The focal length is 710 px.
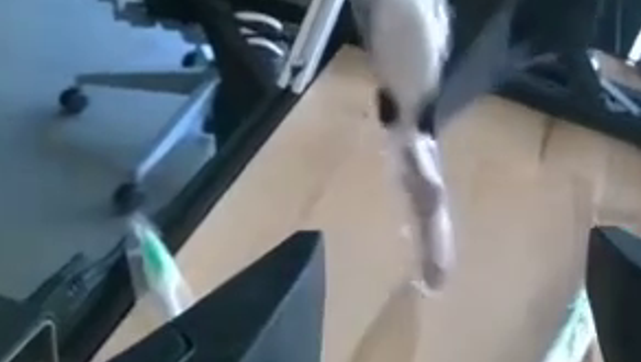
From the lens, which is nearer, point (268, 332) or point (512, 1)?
point (268, 332)

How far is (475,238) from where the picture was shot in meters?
0.440

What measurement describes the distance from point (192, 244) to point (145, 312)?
53 millimetres

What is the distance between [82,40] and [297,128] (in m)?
1.758

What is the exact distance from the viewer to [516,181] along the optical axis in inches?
19.65

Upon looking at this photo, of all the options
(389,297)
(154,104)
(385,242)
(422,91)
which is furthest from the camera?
(154,104)

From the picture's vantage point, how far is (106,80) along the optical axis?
1.911 metres

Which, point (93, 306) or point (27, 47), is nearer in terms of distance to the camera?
point (93, 306)

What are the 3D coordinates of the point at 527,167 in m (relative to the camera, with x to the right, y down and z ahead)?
(0.155, -0.010, 0.515)

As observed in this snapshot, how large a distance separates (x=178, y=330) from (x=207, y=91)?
189.5 centimetres

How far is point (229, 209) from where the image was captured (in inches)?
16.43

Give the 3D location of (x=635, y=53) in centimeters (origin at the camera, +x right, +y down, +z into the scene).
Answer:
(33.1, -13.3, 70.5)

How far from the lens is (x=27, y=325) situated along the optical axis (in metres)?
0.265

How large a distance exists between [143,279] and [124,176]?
4.377 feet

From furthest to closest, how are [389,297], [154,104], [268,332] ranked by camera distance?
[154,104] → [389,297] → [268,332]

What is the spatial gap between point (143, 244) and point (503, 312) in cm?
19.5

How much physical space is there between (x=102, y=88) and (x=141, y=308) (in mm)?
1658

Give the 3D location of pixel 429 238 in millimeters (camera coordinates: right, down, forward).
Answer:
(35, 18, 223)

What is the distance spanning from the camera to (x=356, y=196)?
0.450 metres

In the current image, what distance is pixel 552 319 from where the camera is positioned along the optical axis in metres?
0.394

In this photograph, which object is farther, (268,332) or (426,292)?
(426,292)

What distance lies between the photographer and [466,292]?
0.399 metres

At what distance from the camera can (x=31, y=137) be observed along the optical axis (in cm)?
169.7
